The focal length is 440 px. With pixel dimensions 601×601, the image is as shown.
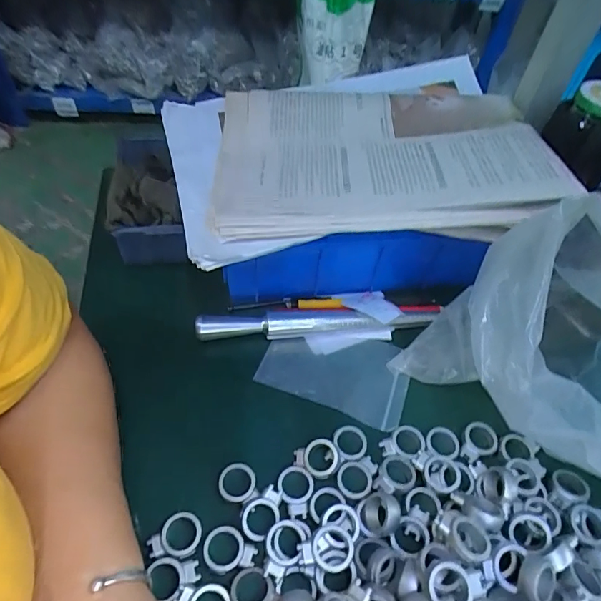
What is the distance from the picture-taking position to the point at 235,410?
35.9cm

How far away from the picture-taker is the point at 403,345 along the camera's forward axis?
0.40 meters

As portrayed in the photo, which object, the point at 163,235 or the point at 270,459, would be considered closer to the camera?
the point at 270,459

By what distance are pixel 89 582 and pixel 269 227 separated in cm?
24.1

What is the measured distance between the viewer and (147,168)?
0.47 metres

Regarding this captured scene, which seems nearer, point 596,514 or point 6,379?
point 6,379

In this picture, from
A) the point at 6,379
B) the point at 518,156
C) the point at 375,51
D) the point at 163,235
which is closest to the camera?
the point at 6,379

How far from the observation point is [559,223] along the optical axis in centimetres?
25.9

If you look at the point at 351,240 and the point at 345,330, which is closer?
the point at 351,240

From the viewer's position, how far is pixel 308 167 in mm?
361

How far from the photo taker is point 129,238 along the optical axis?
1.317ft

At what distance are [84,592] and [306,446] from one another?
16.0 centimetres

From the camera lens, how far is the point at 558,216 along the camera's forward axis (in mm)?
257

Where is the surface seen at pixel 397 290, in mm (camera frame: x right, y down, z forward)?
(95, -9, 435)

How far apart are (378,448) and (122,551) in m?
0.19

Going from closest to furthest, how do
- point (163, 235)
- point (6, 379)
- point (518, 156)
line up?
point (6, 379), point (518, 156), point (163, 235)

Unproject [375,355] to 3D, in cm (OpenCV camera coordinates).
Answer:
(6.7, 4.9, 39.4)

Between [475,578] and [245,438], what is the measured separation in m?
0.17

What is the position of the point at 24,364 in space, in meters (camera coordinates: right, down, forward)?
(-0.150, 0.035, 0.241)

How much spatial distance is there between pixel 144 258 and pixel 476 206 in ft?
0.97

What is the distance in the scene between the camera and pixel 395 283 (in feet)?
1.40

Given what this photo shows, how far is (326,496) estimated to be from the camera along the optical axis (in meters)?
0.31

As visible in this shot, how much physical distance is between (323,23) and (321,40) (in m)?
0.12
